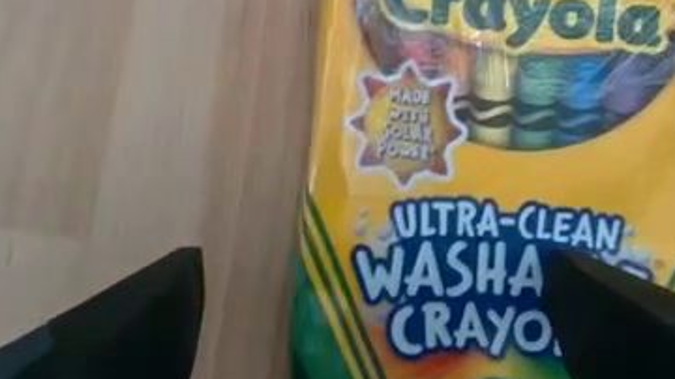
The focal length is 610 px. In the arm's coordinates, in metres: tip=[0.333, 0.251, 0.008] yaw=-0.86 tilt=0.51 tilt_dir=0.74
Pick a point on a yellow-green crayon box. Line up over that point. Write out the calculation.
Yellow-green crayon box: at (516, 70)
Where the gripper would land: (383, 288)
Error right in the image ≈ 0.023 m
Error up in the image ≈ 0.037 m
Image right, in the arm's axes = (cos(yaw), sin(yaw)) = (cos(-0.86), sin(-0.86)) = (0.652, -0.758)
Image up, in the arm's axes = (-sin(yaw), cos(yaw)) = (0.758, 0.652)
Move = error right × image right + error up × image up = 0.023 × (0.652, -0.758) + 0.037 × (0.758, 0.652) = (0.043, 0.007) m
Goal = tip + move = (0.333, 0.251) + (0.043, 0.007) = (0.376, 0.258) m
Length of the move = √(0.043² + 0.007²) = 0.044 m
Lined up before moving (within 0.02 m)? 0.044 ≥ 0.02, so no
